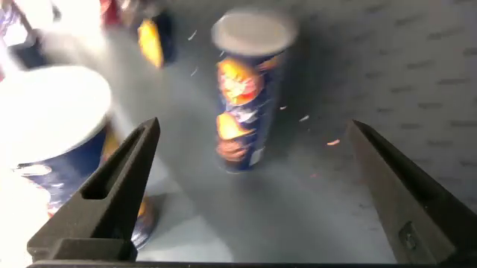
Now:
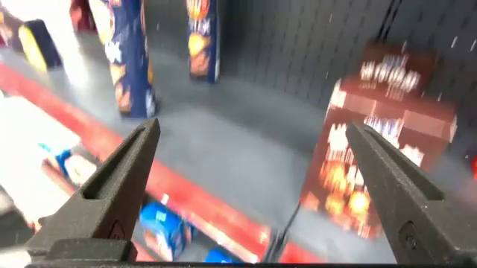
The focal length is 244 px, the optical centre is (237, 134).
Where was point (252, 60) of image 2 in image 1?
[309, 152]
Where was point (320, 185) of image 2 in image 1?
out of view
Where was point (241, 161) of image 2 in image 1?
out of view
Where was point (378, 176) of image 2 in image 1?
on the gripper
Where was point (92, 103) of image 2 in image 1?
hidden
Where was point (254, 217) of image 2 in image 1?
out of view
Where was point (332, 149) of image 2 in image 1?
out of view
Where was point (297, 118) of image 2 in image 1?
out of view
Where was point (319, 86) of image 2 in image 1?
hidden
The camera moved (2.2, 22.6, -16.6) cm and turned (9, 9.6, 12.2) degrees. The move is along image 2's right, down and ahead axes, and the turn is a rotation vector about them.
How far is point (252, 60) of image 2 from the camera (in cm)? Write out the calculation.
Match in image 1: (309, 152)
Lens distortion: small
With the camera's turn undone = (309, 152) rotated by (-9, -9.6, -12.2) degrees = (274, 178)
Disparity in y = 178 - 60 = 118 px
Pixels from centre = 178 - 134 = 44 px
Depth = (focal length * move down - pixels from centre * move ahead) / disparity = (244 * 22.6 - 44 * (-16.6)) / 118 = (5514.4 - (-730.4)) / 118 = 6244.8 / 118 = 52.9 cm
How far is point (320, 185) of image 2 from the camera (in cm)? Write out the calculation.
Match in image 1: out of view, so can't triangulate
Depth by eye ≈ 27.4 cm
